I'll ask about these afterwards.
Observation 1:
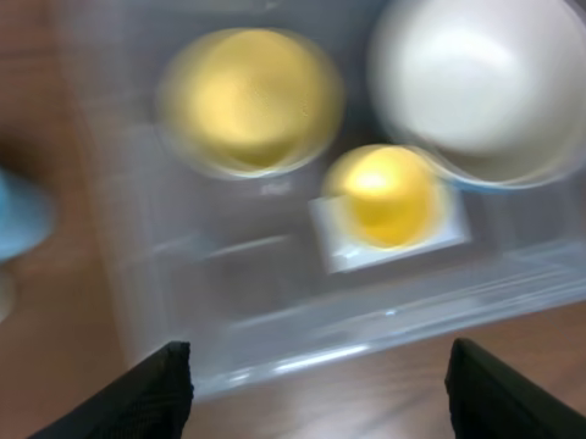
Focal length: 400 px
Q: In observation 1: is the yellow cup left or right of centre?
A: Right.
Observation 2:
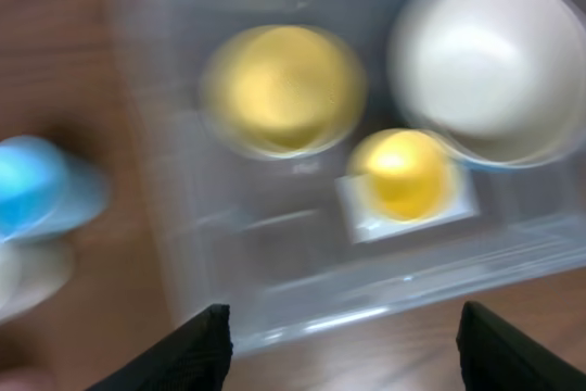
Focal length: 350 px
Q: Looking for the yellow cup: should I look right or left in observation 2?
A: Right.
